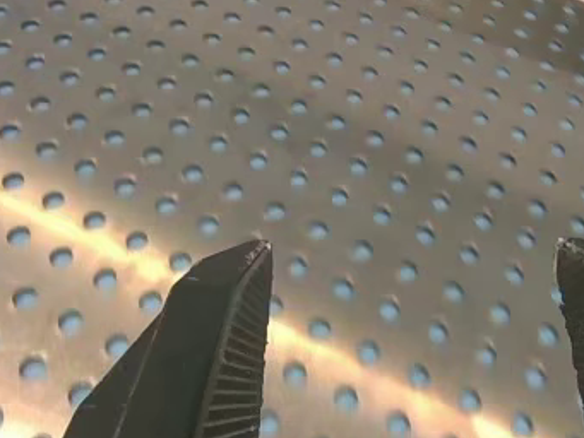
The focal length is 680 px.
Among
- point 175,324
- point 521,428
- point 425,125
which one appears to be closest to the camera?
point 175,324

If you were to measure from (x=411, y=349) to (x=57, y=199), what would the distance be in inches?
4.87

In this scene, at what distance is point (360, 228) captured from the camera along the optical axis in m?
0.230

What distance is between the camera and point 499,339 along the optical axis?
21.1cm

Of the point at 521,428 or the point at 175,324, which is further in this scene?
the point at 521,428

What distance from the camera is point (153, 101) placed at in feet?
0.837

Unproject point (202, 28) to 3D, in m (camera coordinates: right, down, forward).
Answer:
(-0.037, -0.080, 0.281)

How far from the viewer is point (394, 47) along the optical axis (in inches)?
11.24

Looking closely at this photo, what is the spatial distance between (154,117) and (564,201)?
0.504 feet

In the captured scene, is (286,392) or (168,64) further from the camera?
(168,64)

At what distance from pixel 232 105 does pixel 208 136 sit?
0.059ft

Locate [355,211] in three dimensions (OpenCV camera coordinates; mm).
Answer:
(22, -3, 234)

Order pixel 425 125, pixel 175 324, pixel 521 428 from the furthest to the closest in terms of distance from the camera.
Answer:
pixel 425 125, pixel 521 428, pixel 175 324

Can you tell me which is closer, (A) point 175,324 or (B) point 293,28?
(A) point 175,324

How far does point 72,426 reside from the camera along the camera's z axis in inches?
2.65

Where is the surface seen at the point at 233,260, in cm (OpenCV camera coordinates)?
(-0.8, 0.5, 9.1)

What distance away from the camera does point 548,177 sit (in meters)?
0.254

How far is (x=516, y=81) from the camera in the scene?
28.1cm

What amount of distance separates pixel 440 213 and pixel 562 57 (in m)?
0.113

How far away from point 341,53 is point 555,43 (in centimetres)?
10.3

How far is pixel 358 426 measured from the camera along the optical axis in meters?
0.193

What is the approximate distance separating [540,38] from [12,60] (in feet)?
0.731

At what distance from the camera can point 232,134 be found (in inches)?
9.81
